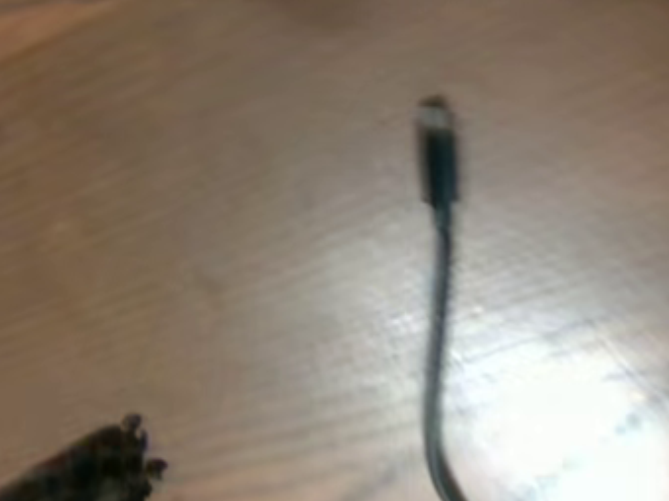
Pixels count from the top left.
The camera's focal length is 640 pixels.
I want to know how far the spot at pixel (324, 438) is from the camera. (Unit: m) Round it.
0.24 m.
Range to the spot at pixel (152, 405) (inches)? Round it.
10 in.
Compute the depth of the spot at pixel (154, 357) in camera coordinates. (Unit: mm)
238 mm.
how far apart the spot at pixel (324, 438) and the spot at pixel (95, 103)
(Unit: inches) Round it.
5 in.
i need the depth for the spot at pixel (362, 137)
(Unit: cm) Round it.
20 cm.
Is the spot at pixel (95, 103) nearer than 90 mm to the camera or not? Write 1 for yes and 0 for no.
0
